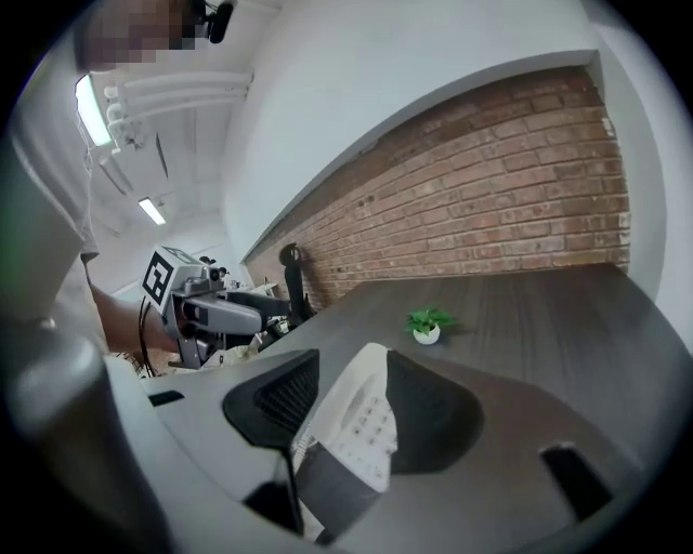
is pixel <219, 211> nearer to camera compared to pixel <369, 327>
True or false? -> false
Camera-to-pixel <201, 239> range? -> I'd estimate 3364 mm.
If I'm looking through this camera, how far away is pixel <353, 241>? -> It's 988 mm away.
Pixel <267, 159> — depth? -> Close to 1046 mm.
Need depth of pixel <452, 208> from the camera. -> About 555 mm.
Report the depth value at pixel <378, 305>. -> Maybe 653 mm.
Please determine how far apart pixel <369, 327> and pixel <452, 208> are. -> Roughly 546 mm.
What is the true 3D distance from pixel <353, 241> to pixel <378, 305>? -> The distance is about 476 mm.
